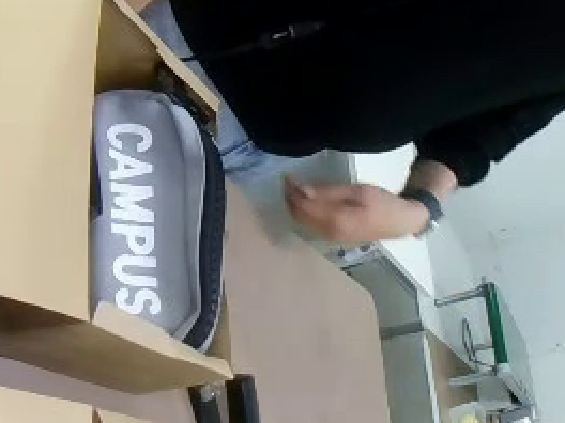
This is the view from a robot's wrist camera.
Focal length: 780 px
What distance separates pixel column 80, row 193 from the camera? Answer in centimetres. approximately 43.7 centimetres
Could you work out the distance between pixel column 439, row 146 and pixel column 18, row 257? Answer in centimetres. approximately 68.7 centimetres
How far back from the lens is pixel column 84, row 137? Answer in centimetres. approximately 45.4 centimetres
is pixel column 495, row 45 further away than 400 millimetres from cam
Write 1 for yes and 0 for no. 1
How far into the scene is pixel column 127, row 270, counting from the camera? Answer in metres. approximately 0.505 metres
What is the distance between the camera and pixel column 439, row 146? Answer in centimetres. approximately 97.9 centimetres
